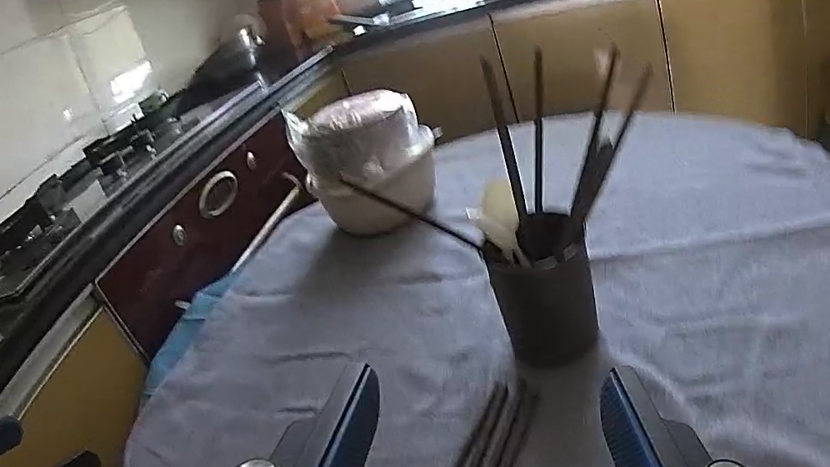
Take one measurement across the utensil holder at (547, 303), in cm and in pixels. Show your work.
Real span ≈ 7.3 cm
Opposite edges: (499, 307), (593, 291)
Apparent span = sqrt((593 - 499)^2 + (307 - 291)^2) = 95 px
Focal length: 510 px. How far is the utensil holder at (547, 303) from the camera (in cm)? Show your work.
Distance from the camera = focal length * real span / apparent span = 510 * 7.3 / 95 = 39.2 cm
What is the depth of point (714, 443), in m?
0.30
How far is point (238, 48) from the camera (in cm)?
141.4
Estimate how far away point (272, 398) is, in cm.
44.8
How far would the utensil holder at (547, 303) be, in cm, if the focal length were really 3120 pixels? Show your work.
Distance from the camera = focal length * real span / apparent span = 3120 * 7.3 / 95 = 239.7 cm
